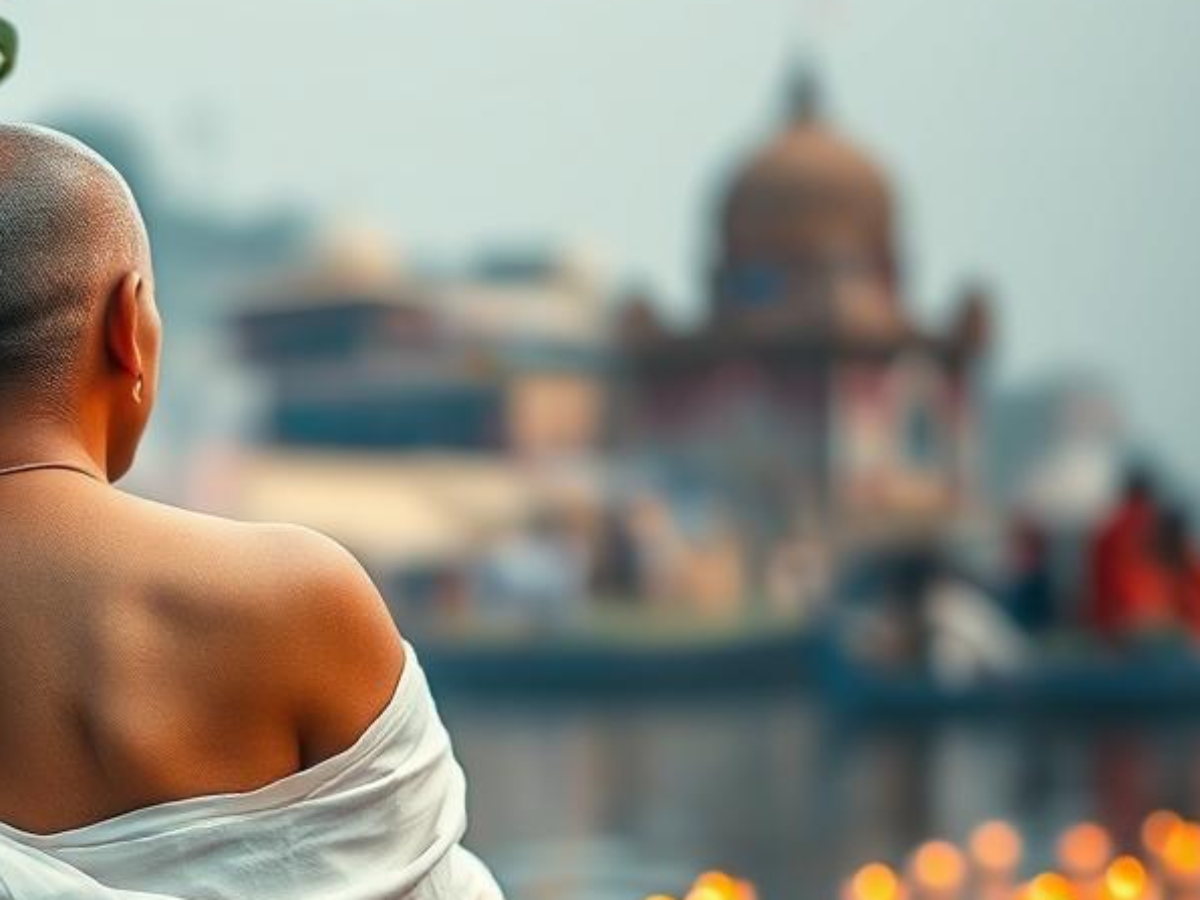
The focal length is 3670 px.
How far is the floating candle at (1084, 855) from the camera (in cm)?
804.7
